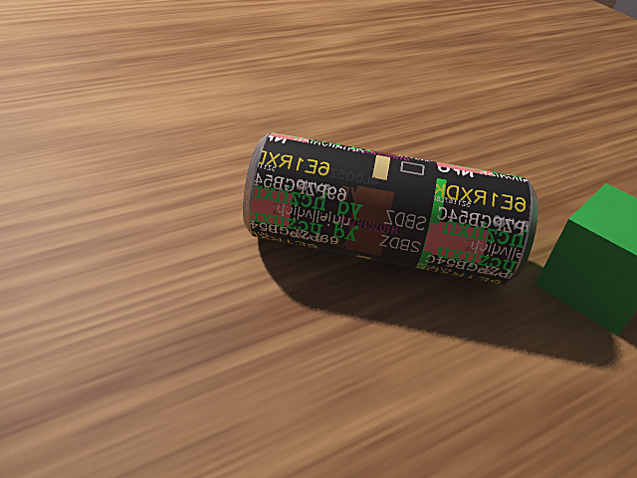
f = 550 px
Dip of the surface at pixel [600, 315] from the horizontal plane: 90 deg
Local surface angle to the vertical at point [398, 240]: 6 deg
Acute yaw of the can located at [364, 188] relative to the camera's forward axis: 84 deg
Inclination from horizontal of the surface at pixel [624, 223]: 0 deg
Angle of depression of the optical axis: 42 deg
